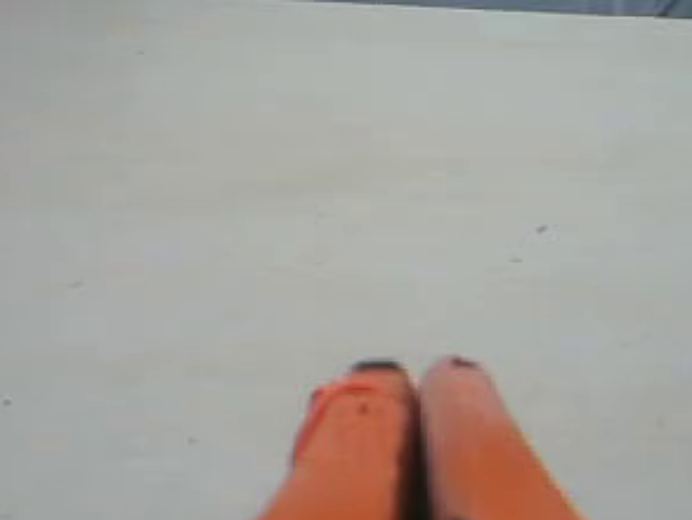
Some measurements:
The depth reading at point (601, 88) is 59.3 centimeters.
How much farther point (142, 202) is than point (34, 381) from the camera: 9.0 centimeters.
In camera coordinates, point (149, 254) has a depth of 46.6 centimeters.
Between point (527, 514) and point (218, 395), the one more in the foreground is point (527, 514).
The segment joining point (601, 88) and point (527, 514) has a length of 53.0 centimeters.
